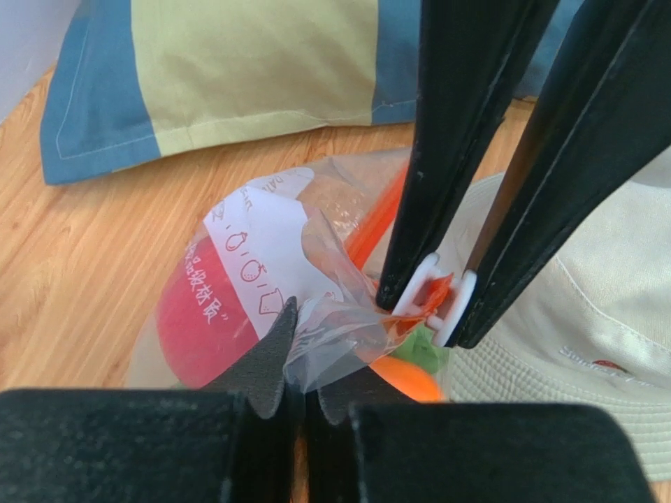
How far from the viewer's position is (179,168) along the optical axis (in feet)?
1.398

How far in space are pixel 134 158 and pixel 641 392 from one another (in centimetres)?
40.3

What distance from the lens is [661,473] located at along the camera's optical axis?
300 mm

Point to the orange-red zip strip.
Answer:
(377, 221)

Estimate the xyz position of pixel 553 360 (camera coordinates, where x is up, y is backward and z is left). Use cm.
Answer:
(-6.6, -28.2, -13.1)

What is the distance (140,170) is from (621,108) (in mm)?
436

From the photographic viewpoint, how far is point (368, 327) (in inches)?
4.32

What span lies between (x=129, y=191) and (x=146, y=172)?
0.083 feet

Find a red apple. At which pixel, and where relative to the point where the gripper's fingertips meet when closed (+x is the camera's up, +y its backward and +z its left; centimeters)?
(193, 325), offset (-0.7, -1.7, 4.2)

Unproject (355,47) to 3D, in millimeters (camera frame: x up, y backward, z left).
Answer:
(162, -362, -15)

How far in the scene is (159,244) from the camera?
0.390 meters

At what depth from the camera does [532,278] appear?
78mm

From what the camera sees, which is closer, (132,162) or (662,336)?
(662,336)

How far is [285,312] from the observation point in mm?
135

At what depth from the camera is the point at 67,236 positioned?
39.5cm

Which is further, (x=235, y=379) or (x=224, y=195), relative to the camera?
(x=224, y=195)

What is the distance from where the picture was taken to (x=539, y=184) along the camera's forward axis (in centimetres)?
6.6

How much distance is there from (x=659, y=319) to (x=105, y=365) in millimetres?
357

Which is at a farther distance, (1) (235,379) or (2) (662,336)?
(2) (662,336)
